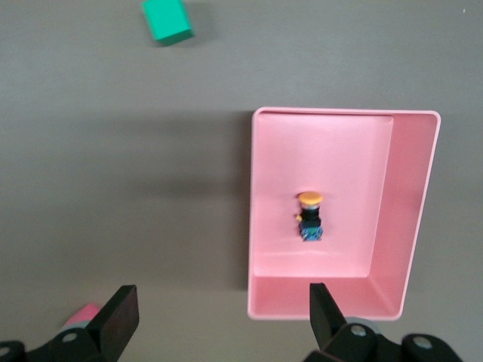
Input: Specify the displacement of the fingertips to the pink plastic tray at pixel x=366, y=158, resolved along the gripper's left-right, up-down and forward-back axes. Answer in centimeters. Roughly is fine. Tell me briefly.
Output: The move is 22 cm to the right, 6 cm up and 33 cm forward.
